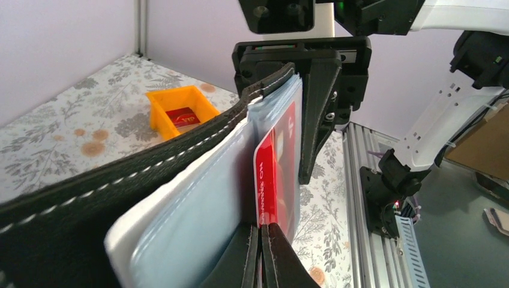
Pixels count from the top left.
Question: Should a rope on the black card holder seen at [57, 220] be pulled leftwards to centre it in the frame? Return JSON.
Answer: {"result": "no"}

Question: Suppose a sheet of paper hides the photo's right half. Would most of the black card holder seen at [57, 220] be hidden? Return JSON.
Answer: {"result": "no"}

